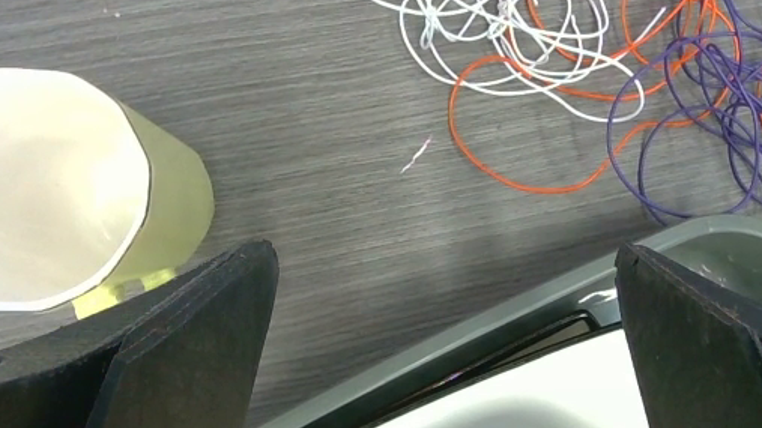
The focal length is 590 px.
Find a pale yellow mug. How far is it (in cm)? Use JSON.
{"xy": [93, 203], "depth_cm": 29.0}
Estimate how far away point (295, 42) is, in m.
0.319
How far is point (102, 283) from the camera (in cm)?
19.3
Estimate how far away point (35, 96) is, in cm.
20.6
